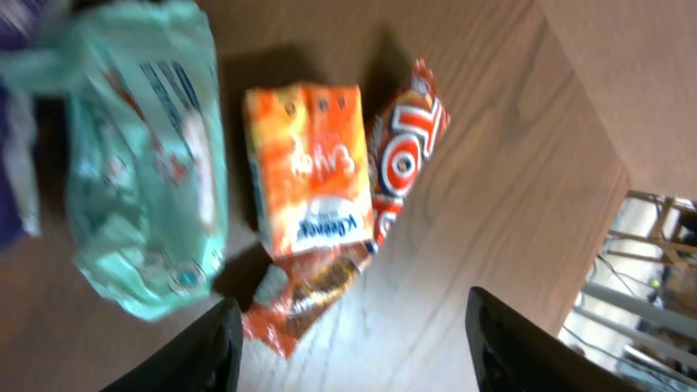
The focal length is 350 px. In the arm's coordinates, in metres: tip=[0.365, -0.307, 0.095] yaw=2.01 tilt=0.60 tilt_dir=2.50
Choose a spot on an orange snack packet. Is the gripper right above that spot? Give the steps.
Orange snack packet: pixel (306, 135)
Spot straight below the gripper: (243, 234)
Offset right in the image ≈ 0.019 m
Offset up in the image ≈ 0.051 m
Image right, in the arm's axes = (cos(yaw), sin(yaw)) = (cos(2.01), sin(2.01)) = (-0.425, 0.905)
Image up, in the arm's axes = (-sin(yaw), cos(yaw)) = (-0.905, -0.425)
Move = offset right × image right + offset up × image up = 0.019 × (-0.425, 0.905) + 0.051 × (-0.905, -0.425) = (-0.054, -0.004) m
Goal = tip + move = (0.365, -0.307) + (-0.054, -0.004) = (0.311, -0.311) m
Distance to move = √((-0.054)² + (-0.004)²) = 0.054 m
Lined up (within 0.02 m)? 0.054 ≥ 0.02, so no
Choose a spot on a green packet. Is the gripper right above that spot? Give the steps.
Green packet: pixel (126, 60)
Spot straight below the gripper: (243, 234)
Offset right in the image ≈ -0.045 m
Offset up in the image ≈ 0.073 m
Image right, in the arm's axes = (cos(yaw), sin(yaw)) = (cos(2.01), sin(2.01)) = (-0.425, 0.905)
Image up, in the arm's axes = (-sin(yaw), cos(yaw)) = (-0.905, -0.425)
Move = offset right × image right + offset up × image up = -0.045 × (-0.425, 0.905) + 0.073 × (-0.905, -0.425) = (-0.047, -0.072) m
Goal = tip + move = (0.365, -0.307) + (-0.047, -0.072) = (0.318, -0.379) m
Distance to move = √((-0.047)² + (-0.072)²) = 0.086 m
Lined up (within 0.02 m)? 0.086 ≥ 0.02, so no
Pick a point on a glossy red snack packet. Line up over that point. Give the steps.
Glossy red snack packet: pixel (308, 278)
Spot straight below the gripper: (243, 234)
Offset right in the image ≈ 0.026 m
Offset up in the image ≈ -0.021 m
Image right, in the arm's axes = (cos(yaw), sin(yaw)) = (cos(2.01), sin(2.01)) = (-0.425, 0.905)
Image up, in the arm's axes = (-sin(yaw), cos(yaw)) = (-0.905, -0.425)
Move = offset right × image right + offset up × image up = 0.026 × (-0.425, 0.905) + (-0.021) × (-0.905, -0.425) = (0.008, 0.032) m
Goal = tip + move = (0.365, -0.307) + (0.008, 0.032) = (0.373, -0.275) m
Distance to move = √(0.008² + 0.032²) = 0.033 m
Lined up already (within 0.02 m)? 0.033 ≥ 0.02, so no
